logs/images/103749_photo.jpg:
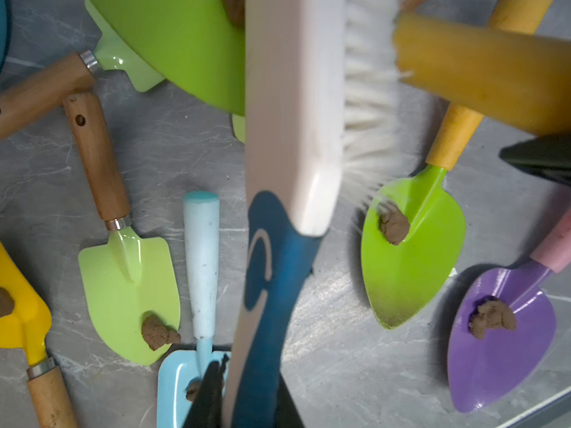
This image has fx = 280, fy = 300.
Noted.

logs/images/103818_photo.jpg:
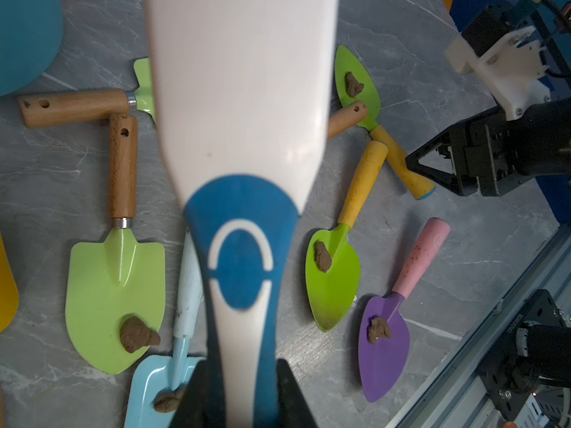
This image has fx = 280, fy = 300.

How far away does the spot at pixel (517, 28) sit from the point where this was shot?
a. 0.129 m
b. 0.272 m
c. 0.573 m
b. 0.272 m
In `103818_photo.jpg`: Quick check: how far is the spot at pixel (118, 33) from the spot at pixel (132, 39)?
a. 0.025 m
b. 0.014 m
b. 0.014 m
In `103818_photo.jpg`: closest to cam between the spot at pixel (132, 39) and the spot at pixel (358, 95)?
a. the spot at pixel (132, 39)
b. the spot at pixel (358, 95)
a. the spot at pixel (132, 39)
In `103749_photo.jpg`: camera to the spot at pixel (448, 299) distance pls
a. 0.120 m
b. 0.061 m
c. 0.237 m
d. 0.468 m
c. 0.237 m
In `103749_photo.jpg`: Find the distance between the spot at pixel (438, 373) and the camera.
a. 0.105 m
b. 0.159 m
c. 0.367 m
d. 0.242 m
d. 0.242 m
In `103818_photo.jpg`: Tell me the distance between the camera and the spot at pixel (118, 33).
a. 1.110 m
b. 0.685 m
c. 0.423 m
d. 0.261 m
d. 0.261 m
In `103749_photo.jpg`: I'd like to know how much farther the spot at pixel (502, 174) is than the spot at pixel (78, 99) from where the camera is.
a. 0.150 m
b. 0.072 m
b. 0.072 m
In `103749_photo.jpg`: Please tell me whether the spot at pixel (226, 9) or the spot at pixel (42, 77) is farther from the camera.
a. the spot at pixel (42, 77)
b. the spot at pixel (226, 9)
a. the spot at pixel (42, 77)
